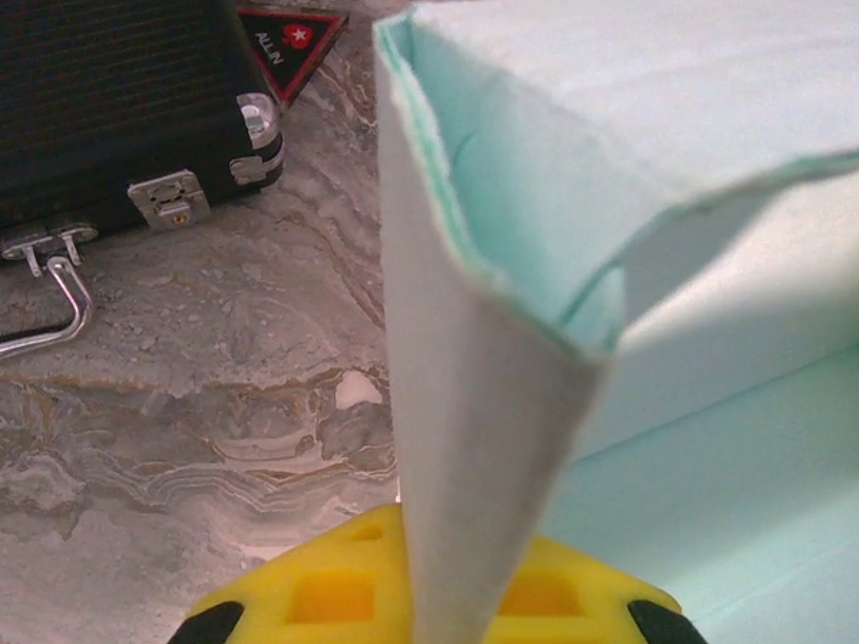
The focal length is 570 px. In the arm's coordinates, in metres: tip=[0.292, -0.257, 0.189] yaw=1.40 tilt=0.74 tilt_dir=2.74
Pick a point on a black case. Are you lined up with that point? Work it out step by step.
Black case: pixel (89, 88)
Spot straight below the gripper: (355, 507)
Gap right in the picture: about -0.110 m
Gap up in the picture: about 0.153 m
Picture right, in the arm's axes = (cos(yaw), sin(yaw)) = (cos(1.40), sin(1.40)) = (0.170, 0.985)
Picture up, in the arm's axes = (-sin(yaw), cos(yaw)) = (-0.985, 0.170)
Move = gap right * picture right + gap up * picture up = -0.110 * (0.170, 0.985) + 0.153 * (-0.985, 0.170) = (-0.169, -0.082) m
Goal = tip + move = (0.292, -0.257) + (-0.169, -0.082) = (0.123, -0.339) m
Length of the move = sqrt((-0.169)^2 + (-0.082)^2) = 0.188 m
Lined up (within 0.02 m)? 0.188 >= 0.02, so no
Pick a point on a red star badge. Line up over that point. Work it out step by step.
Red star badge: pixel (293, 40)
Spot straight below the gripper: (355, 507)
Gap right in the picture: about -0.041 m
Gap up in the picture: about 0.233 m
Picture right, in the arm's axes = (cos(yaw), sin(yaw)) = (cos(1.40), sin(1.40)) = (0.170, 0.985)
Picture up, in the arm's axes = (-sin(yaw), cos(yaw)) = (-0.985, 0.170)
Move = gap right * picture right + gap up * picture up = -0.041 * (0.170, 0.985) + 0.233 * (-0.985, 0.170) = (-0.236, -0.001) m
Goal = tip + move = (0.292, -0.257) + (-0.236, -0.001) = (0.056, -0.258) m
Length of the move = sqrt((-0.236)^2 + (-0.001)^2) = 0.236 m
Lined up before the move (within 0.02 m)? 0.236 >= 0.02, so no
